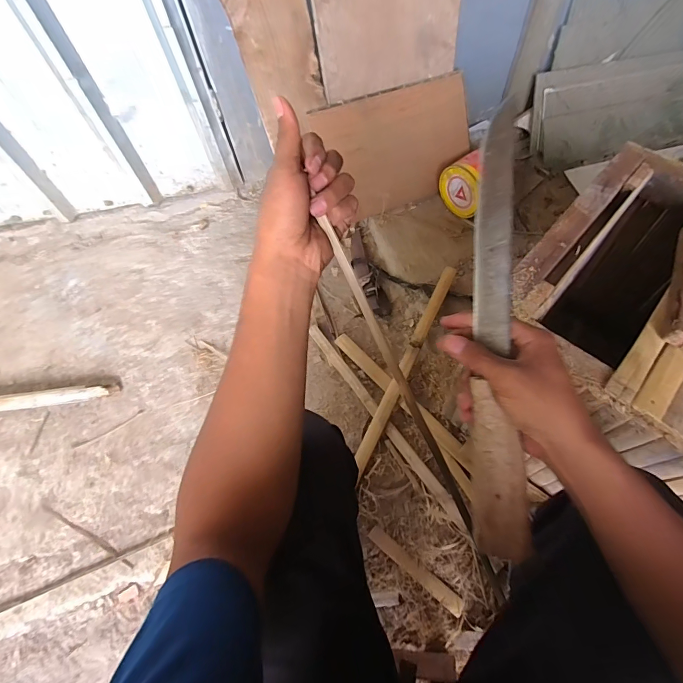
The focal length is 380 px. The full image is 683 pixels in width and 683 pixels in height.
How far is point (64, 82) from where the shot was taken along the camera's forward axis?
0.948 meters

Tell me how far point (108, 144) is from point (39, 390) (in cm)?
66.2

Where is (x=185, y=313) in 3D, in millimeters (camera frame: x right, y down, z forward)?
(-406, -76, 1072)

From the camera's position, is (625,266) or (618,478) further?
(625,266)

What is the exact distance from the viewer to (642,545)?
10.29 inches

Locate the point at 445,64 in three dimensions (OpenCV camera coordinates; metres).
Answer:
(0.301, -0.769, 1.022)

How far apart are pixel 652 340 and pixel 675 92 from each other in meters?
1.258

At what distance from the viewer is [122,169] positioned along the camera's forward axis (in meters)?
1.158

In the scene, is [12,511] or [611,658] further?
[12,511]

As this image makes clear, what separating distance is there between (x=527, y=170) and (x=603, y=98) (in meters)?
0.288

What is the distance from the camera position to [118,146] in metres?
1.103

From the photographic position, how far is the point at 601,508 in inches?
10.58

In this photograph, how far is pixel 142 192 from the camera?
121.8 centimetres

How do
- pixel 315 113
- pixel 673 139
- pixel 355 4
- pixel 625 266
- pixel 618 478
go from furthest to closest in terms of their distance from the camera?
pixel 673 139 → pixel 315 113 → pixel 355 4 → pixel 625 266 → pixel 618 478

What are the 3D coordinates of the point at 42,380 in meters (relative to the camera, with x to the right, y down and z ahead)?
(-0.708, 0.095, 1.000)

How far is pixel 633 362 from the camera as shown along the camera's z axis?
0.409 m

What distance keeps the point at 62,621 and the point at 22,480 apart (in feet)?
1.000

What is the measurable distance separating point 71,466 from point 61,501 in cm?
7.1

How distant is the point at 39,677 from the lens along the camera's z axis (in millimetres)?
723

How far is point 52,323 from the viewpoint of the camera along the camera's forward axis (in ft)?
3.590

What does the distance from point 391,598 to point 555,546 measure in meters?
0.464

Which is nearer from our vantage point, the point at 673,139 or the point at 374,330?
the point at 374,330

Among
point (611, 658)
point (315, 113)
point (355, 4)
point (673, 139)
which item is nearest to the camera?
point (611, 658)
